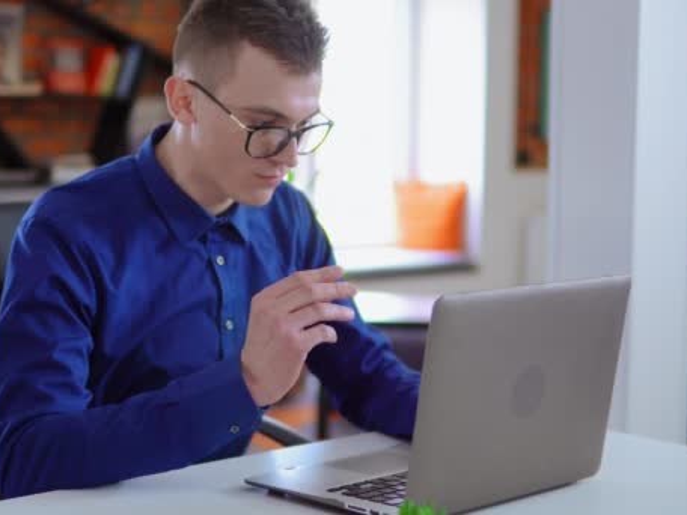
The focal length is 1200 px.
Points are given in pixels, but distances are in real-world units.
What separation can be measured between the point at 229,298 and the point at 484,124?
434cm

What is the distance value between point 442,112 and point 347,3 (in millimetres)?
728

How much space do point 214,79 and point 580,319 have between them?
2.09 feet

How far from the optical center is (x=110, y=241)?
167 cm

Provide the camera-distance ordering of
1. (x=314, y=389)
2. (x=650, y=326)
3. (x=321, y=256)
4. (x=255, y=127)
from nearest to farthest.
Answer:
(x=255, y=127), (x=321, y=256), (x=650, y=326), (x=314, y=389)

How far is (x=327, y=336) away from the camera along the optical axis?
1308 millimetres

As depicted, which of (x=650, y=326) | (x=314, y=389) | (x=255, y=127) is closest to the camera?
(x=255, y=127)

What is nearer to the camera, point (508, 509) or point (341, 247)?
point (508, 509)

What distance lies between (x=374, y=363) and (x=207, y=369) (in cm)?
48

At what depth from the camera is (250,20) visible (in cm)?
169

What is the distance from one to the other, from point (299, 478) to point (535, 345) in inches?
13.1

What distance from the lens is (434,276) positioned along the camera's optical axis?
19.3ft

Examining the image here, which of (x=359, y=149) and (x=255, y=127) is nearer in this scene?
(x=255, y=127)

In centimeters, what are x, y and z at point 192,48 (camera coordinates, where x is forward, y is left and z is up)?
(173, 22, 30)

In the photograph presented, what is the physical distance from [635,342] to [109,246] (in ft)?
4.32

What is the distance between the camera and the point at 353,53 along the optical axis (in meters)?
6.01

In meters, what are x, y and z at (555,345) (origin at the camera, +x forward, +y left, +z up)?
(1.33, -0.23, -0.10)

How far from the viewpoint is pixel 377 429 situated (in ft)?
5.75

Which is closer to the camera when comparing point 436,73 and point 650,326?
point 650,326

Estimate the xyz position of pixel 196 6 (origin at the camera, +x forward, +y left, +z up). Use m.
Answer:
(1.78, 0.22, 0.37)

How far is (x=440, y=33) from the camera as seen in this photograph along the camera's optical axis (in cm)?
610

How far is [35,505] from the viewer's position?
1.33 meters

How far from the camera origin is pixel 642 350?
2.58 m
